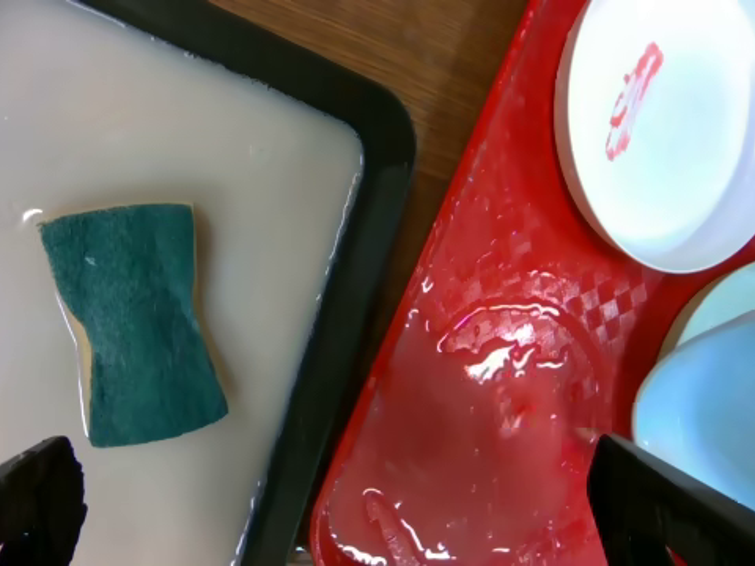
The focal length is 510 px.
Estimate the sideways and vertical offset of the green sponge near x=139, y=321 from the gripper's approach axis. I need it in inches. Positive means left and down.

[2.9, 1.0]

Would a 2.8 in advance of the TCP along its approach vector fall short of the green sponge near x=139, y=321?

yes

